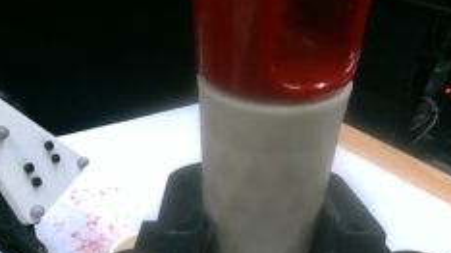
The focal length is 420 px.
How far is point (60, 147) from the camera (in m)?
0.202
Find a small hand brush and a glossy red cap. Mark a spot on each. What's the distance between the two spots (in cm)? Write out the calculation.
Small hand brush: pixel (270, 246), depth ≈ 8.1 cm
Glossy red cap: pixel (282, 22), depth ≈ 5.7 cm
Offset across the image ≈ 3.4 cm
Depth offset = 8.1 − 5.7 = 2.4 cm
Distance = √(offset across the image² + depth offset²) = √(3.4² + 2.4²) = 4.2 cm
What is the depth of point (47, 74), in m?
1.012
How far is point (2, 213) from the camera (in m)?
0.182
